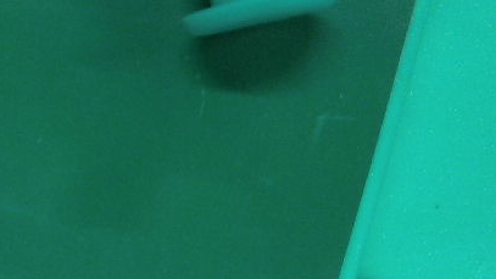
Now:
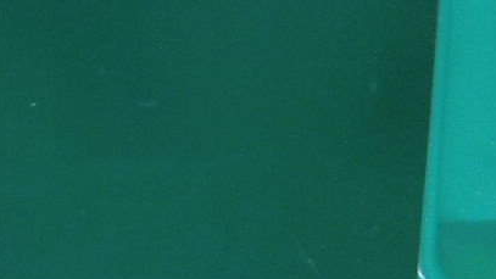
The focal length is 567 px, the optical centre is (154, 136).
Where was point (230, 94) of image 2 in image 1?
[169, 99]
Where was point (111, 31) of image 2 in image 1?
[54, 2]
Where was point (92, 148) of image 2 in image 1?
[7, 125]
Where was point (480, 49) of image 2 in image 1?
[433, 112]
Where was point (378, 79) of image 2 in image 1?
[325, 118]
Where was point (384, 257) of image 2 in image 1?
out of view
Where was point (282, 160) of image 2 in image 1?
[209, 181]
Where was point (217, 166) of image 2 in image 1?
[139, 173]
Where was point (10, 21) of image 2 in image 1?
out of view
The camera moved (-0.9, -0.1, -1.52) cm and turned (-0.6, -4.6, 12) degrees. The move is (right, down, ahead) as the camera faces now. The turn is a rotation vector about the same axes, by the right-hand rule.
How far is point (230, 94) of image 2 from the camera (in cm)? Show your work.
In image 1: (169, 99)
Lens distortion: small
Without the rotation = (169, 99) rotated by (0.6, 4.6, -12) degrees = (206, 86)
Shift in x = 206 - 230 = -24 px
Pixels from centre = 206 - 154 = 52 px
Depth = (focal length × move right - pixels from centre × move ahead) / shift = (567 × (-0.9) - 52 × (-1.52)) / (-24) = (-510.3 - (-79.04)) / (-24) = -431.26 / (-24) = 18.0 cm
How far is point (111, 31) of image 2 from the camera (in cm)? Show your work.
In image 1: (54, 2)
Lens distortion: small
Without the rotation = (54, 2) rotated by (0.6, 4.6, -12) degrees = (74, 16)
Shift in x = 74 - 111 = -37 px
Pixels from centre = 74 - 154 = -80 px
Depth = (focal length × move right - pixels from centre × move ahead) / shift = (567 × (-0.9) - (-80) × (-1.52)) / (-37) = (-510.3 - 121.6) / (-37) = -631.9 / (-37) = 17.1 cm
